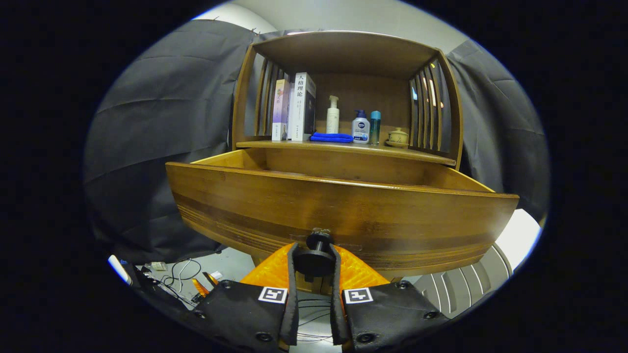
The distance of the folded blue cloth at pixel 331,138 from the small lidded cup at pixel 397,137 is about 23.5 cm.
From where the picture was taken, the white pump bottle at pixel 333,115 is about 50.4 cm away.
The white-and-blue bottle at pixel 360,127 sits 49.5 cm from the camera.
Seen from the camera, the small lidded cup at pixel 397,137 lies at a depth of 48.9 cm.
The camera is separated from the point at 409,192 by 11.9 cm.
